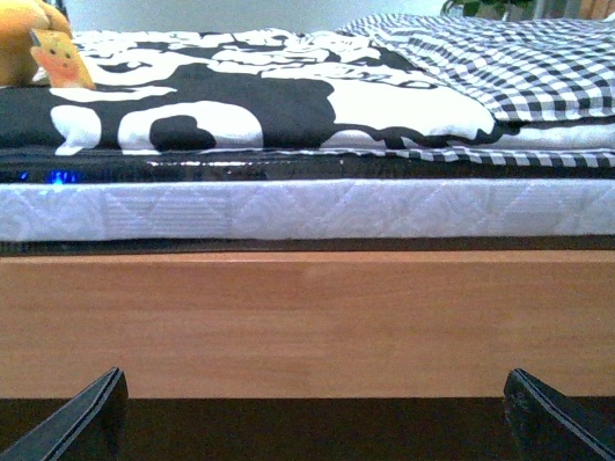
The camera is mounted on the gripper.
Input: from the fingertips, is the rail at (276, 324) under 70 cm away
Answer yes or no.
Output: yes
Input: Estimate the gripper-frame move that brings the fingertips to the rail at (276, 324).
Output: left by 0.7 cm / down by 17.7 cm / forward by 27.2 cm
